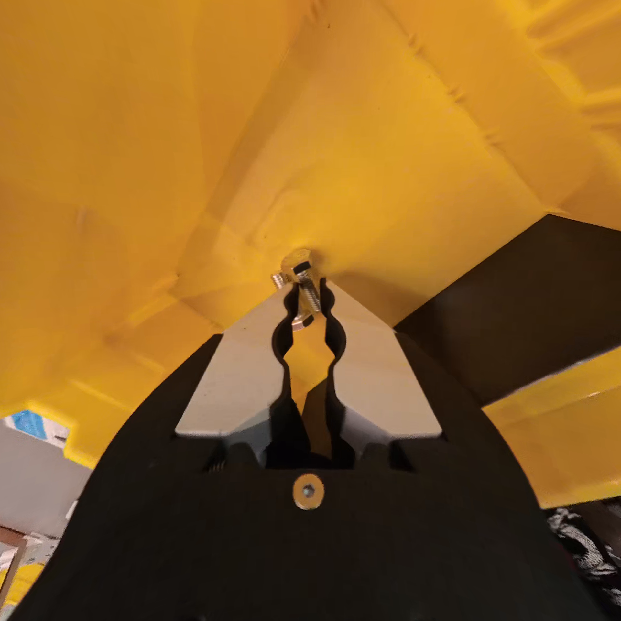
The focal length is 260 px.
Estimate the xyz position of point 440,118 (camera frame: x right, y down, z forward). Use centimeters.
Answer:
(5.4, -8.0, 10.8)

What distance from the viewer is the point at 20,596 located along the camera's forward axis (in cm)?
94.3

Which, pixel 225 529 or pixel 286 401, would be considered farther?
pixel 286 401

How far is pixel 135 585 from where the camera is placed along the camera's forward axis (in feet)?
0.127

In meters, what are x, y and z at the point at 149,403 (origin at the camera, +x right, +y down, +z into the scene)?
(-0.043, 0.025, 0.070)

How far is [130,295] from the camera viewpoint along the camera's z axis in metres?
0.141

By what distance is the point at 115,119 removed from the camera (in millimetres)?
65

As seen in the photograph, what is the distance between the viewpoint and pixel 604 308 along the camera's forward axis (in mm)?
79

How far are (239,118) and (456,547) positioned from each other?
14.7 cm

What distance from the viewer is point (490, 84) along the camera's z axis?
0.083 m

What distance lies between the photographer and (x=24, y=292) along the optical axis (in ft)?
0.259

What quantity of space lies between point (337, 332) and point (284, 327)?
2.0cm

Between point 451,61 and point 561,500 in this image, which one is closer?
point 451,61

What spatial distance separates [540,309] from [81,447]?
0.197 m

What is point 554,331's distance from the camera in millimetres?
86

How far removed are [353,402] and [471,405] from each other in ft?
0.103

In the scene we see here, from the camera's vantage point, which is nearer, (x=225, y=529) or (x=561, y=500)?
(x=225, y=529)

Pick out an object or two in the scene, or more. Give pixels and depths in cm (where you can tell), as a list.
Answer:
- silver bolt (312, 297)
- yellow bin (235, 134): 11.7 cm
